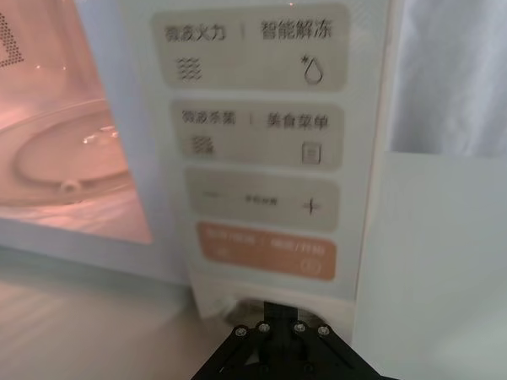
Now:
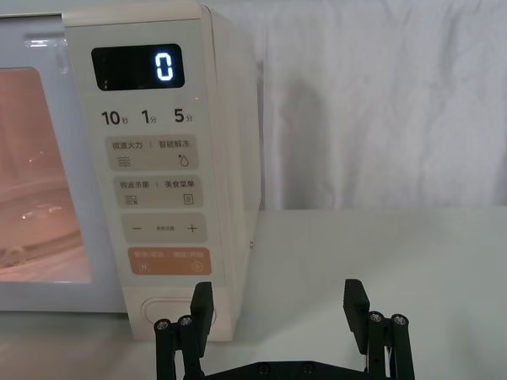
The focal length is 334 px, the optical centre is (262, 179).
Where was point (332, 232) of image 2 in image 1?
[480, 194]
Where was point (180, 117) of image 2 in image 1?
out of view
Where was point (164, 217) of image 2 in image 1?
[261, 181]
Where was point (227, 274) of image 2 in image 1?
[360, 282]
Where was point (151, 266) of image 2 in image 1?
[233, 253]
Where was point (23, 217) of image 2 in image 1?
[84, 141]
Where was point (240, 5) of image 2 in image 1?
out of view
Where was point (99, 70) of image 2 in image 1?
out of view
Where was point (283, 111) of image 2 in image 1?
[418, 10]
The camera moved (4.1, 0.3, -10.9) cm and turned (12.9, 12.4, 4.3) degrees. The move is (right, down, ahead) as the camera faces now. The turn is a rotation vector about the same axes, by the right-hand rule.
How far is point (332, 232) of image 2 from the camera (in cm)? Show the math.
Match in image 1: (480, 194)
Lens distortion: small
Corrected for the turn = (480, 194) rotated by (-12.9, -12.4, -4.3) degrees = (396, 253)
Parallax in x = 396 - 332 = 64 px
Pixels from centre = 396 - 262 = 134 px
Depth = (focal length * move right - pixels from centre * move ahead) / parallax = (334 * 4.1 - 134 * (-10.9)) / 64 = (1369.4 - (-1460.6)) / 64 = 2830 / 64 = 44.2 cm
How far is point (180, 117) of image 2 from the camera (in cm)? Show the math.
Match in image 1: out of view, so can't triangulate
Depth ≈ 19.8 cm
